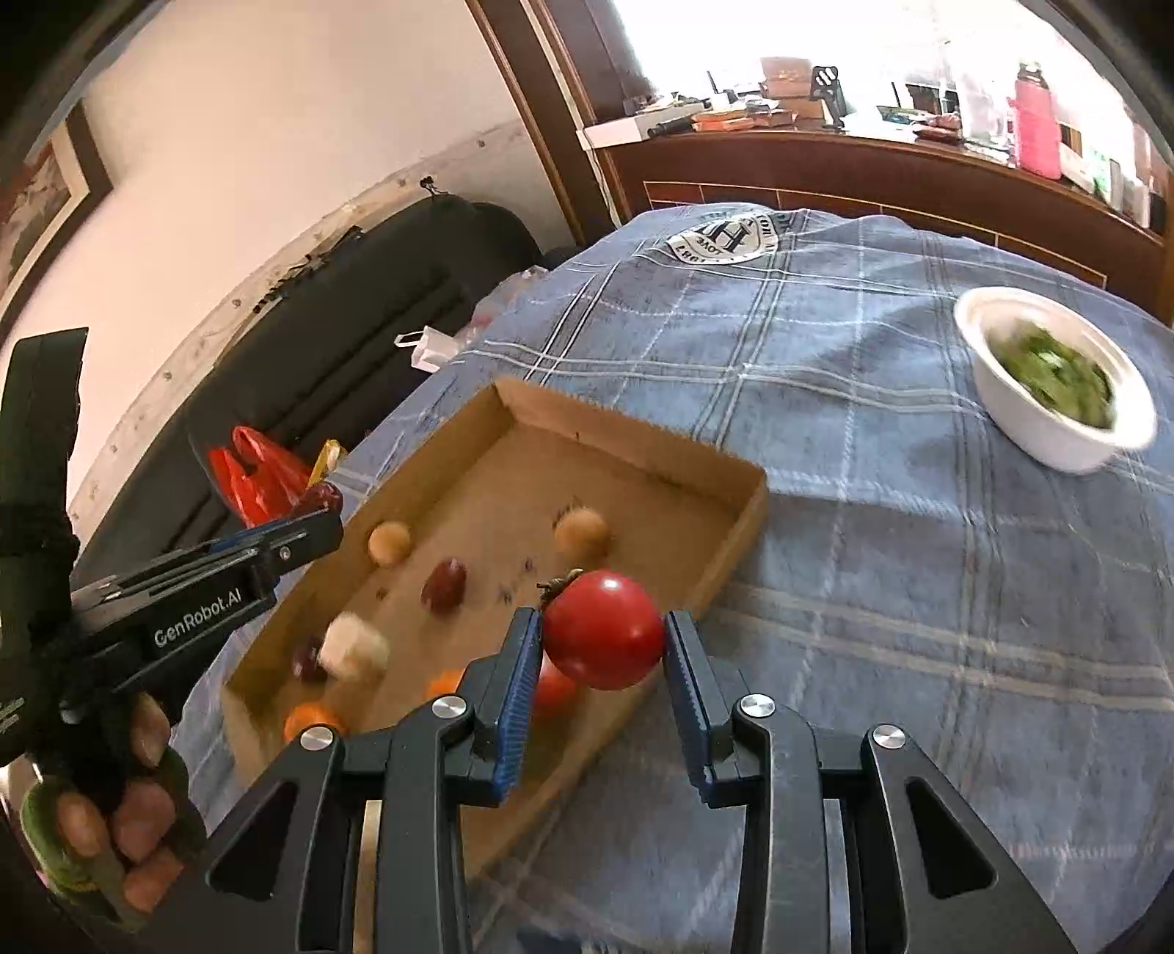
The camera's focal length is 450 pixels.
Would the test x < width / 2 evaluate to true for the tan round fruit seen at (x=389, y=544)? -> yes
As the camera sees it, on which side, right or left, is the red tomato seen at (x=601, y=627) free to be touched without a sideways swipe also catching the tan round fruit seen at (x=389, y=544)? -> right
